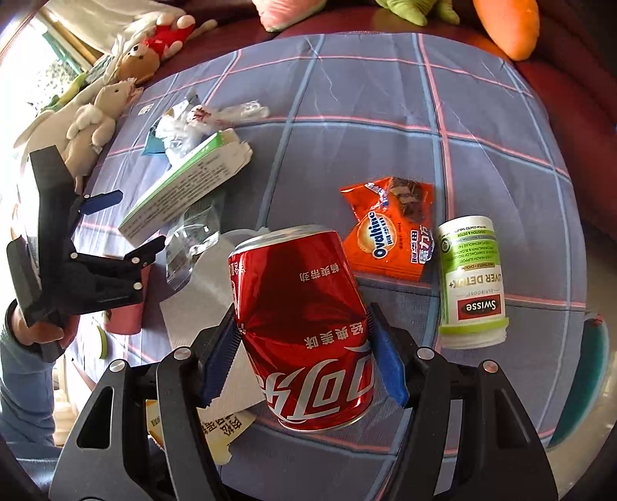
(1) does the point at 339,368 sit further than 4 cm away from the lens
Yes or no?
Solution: Yes
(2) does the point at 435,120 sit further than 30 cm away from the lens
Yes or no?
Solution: No
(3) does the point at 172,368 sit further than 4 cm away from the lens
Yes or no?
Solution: Yes
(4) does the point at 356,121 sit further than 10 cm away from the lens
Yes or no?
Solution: Yes
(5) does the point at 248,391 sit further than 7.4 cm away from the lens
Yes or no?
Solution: Yes
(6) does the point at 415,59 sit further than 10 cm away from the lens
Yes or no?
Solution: Yes
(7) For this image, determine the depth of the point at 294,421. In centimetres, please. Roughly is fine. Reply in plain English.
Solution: The point at 294,421 lies at roughly 9 cm from the camera.
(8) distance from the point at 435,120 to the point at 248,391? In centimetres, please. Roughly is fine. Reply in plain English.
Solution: The vector from the point at 435,120 to the point at 248,391 has a length of 33 cm.
